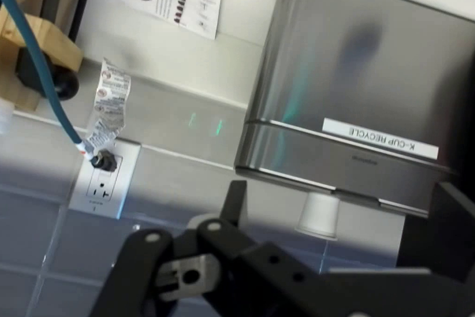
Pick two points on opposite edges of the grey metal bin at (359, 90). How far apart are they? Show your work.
True size ≈ 21.9 cm
Opposite edges: (258, 71), (464, 125)
Apparent size = √((464 − 258)² + (125 − 71)²) = 213 px
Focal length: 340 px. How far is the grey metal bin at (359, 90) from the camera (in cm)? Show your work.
Distance = focal length × true size / apparent size = 340 × 21.9 / 213 = 35.0 cm
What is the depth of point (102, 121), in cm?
42.1
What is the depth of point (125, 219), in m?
0.505
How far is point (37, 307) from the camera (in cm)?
47.3
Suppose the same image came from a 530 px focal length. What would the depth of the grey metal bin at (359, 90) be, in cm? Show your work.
Distance = focal length × true size / apparent size = 530 × 21.9 / 213 = 54.5 cm
